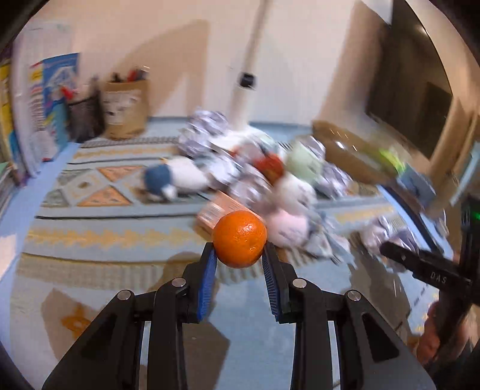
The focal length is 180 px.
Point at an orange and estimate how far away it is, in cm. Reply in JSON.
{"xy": [239, 240], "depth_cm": 10.8}
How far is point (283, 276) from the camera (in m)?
0.080
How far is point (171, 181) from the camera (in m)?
0.208
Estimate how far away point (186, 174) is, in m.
0.220
